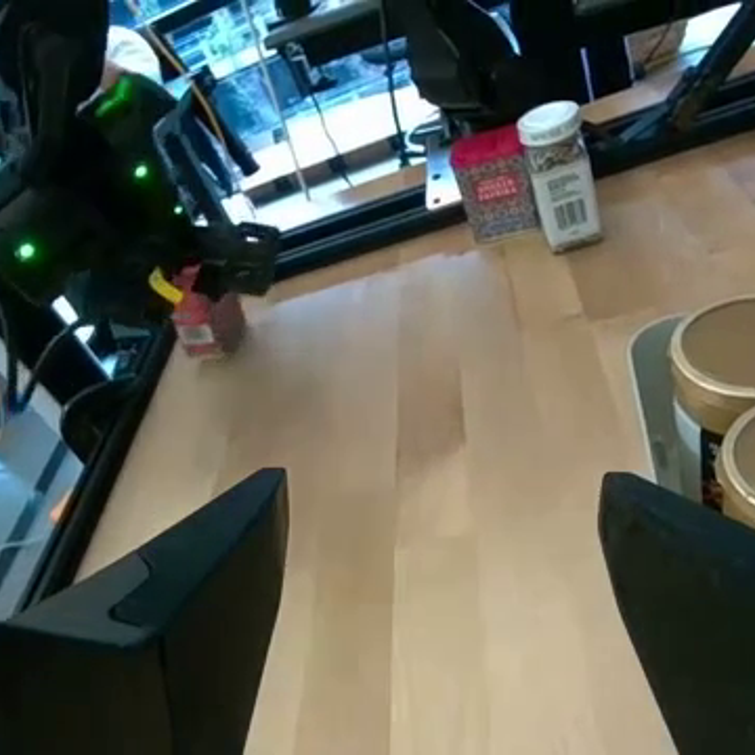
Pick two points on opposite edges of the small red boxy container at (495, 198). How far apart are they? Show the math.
Physical size: about 9.1 cm
Edge pixels: (481, 132), (508, 236)
Size in pixels = sqrt((508 - 481)^2 + (236 - 132)^2) = 107 px
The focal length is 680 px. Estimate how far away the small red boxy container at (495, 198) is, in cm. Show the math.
Depth = focal length * physical size / size in pixels = 680 * 9.1 / 107 = 57.8 cm
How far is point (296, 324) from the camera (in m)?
0.616
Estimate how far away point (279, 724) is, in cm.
33.5
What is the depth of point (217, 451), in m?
0.520
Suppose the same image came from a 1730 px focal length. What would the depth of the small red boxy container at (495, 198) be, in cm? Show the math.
Depth = focal length * physical size / size in pixels = 1730 * 9.1 / 107 = 147.1 cm
